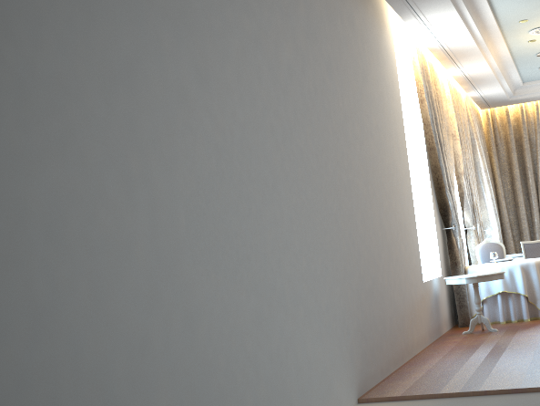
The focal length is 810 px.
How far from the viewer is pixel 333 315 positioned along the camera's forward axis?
6585 mm

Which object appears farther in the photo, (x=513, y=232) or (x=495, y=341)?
(x=513, y=232)

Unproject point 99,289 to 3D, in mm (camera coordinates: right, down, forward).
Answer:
(-733, 373, 3609)

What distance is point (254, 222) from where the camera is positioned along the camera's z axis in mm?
5295

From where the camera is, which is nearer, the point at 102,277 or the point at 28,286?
the point at 28,286

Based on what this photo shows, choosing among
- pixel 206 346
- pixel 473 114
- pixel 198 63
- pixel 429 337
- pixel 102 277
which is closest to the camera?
pixel 102 277

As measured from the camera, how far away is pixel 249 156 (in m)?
5.35

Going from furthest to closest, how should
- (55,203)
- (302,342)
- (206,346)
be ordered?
1. (302,342)
2. (206,346)
3. (55,203)

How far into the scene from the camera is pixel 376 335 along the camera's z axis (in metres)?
7.73

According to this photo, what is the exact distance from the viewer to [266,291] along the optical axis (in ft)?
17.5

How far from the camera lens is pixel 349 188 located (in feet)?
24.6

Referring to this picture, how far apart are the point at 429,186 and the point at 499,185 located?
6332mm

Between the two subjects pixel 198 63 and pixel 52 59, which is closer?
pixel 52 59

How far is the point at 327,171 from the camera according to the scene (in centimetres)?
692

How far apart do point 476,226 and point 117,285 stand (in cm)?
1132

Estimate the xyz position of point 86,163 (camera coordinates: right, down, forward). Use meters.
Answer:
(-0.80, -0.17, 3.63)

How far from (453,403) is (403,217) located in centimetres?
351

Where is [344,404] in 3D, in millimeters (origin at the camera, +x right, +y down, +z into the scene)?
(606, 1621, 6556)

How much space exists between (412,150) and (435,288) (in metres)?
2.07

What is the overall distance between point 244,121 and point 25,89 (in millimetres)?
2198

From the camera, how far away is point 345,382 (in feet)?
21.8

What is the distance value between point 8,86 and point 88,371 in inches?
47.4

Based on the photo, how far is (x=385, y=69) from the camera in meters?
9.67
